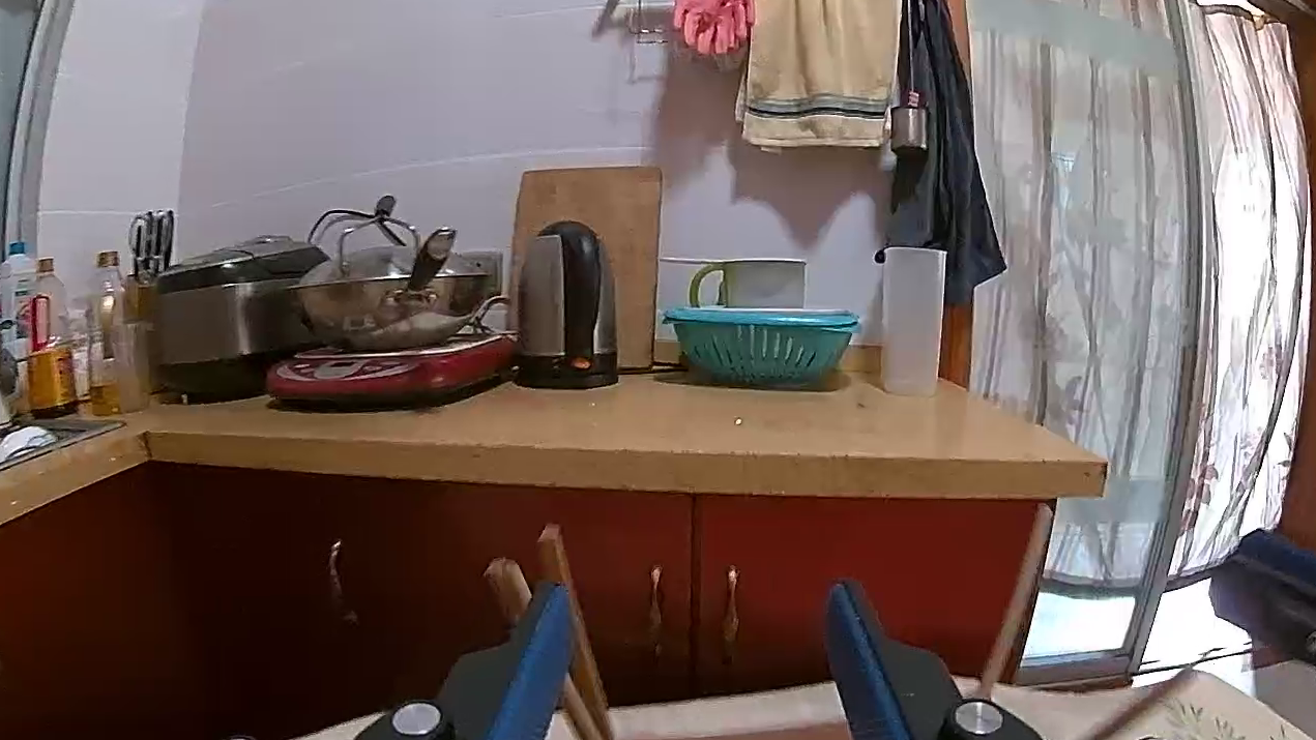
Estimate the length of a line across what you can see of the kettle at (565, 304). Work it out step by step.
Actual span ≈ 13.6 cm
Edges: (518, 304), (614, 304)
Apparent span = 614 - 518 = 96 px
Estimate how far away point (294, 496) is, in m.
0.608
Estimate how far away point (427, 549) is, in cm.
61.3
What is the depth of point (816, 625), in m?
0.615
